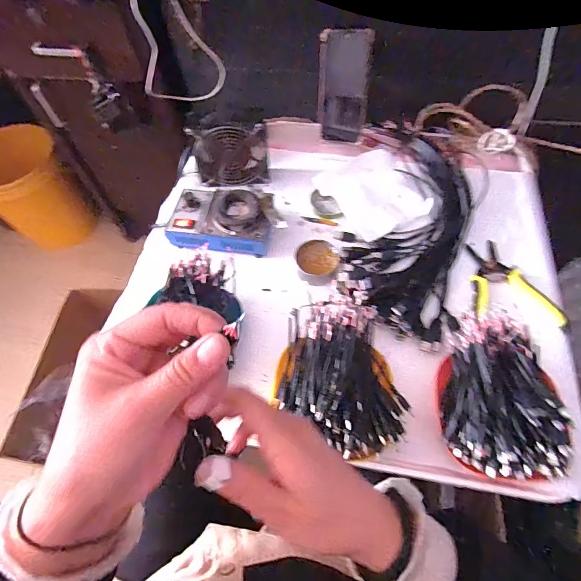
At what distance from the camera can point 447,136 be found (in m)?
0.659

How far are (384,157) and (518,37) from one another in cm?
24.6

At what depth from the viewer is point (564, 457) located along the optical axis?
1.173 ft

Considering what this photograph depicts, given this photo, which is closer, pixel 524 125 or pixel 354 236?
pixel 354 236

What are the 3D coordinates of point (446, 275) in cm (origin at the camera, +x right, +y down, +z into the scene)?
(22.2, -2.1, 52.5)

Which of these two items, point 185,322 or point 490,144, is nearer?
point 185,322

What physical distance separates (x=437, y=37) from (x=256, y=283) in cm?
49.2

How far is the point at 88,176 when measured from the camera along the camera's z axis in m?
1.085

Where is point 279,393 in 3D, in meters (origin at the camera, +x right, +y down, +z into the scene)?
(-0.013, 0.119, 0.425)

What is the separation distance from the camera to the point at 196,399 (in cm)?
20.4

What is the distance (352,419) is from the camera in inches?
15.14

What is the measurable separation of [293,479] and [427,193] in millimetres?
512

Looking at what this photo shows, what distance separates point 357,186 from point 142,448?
20.79 inches

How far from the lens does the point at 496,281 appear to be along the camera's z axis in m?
0.521

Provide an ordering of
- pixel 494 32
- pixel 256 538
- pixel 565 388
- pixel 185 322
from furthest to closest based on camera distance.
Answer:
pixel 494 32 → pixel 565 388 → pixel 256 538 → pixel 185 322

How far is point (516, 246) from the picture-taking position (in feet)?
1.808

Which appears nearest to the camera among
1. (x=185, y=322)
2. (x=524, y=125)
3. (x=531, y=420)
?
(x=185, y=322)

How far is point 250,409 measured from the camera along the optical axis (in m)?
0.238

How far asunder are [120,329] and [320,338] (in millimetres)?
272

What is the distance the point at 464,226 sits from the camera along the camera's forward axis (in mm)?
567

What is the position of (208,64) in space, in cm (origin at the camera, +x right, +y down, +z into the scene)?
(-14.6, -40.1, 65.4)

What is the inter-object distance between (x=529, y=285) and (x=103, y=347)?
53.1 centimetres

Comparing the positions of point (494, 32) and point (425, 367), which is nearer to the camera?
point (425, 367)
